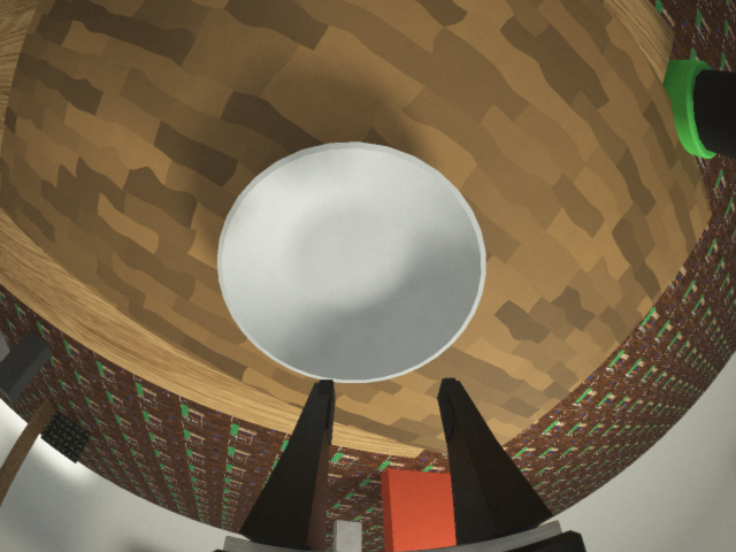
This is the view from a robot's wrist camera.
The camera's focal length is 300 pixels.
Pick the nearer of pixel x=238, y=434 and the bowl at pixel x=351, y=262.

It's the bowl at pixel x=351, y=262.

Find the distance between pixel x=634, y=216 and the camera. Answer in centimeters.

It's about 17.4 cm away.

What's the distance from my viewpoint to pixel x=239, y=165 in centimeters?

15.8 cm, roughly.

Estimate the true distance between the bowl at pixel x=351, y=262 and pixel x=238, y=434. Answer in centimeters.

I get 155.5 cm.

